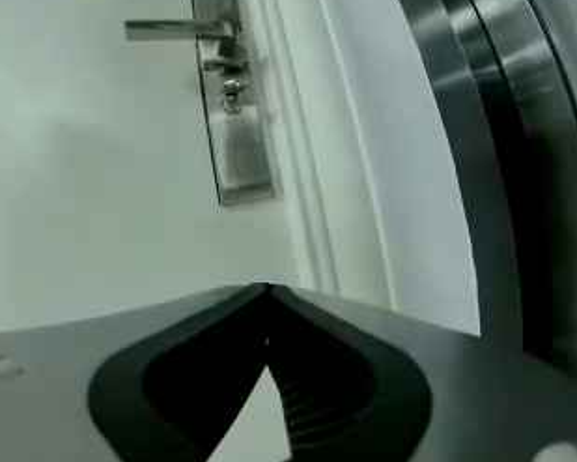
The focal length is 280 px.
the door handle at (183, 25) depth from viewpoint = 0.24 m.
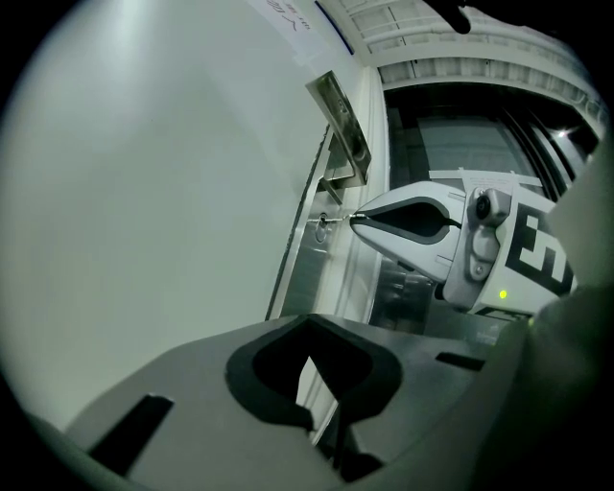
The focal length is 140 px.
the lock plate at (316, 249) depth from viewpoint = 0.17 m.
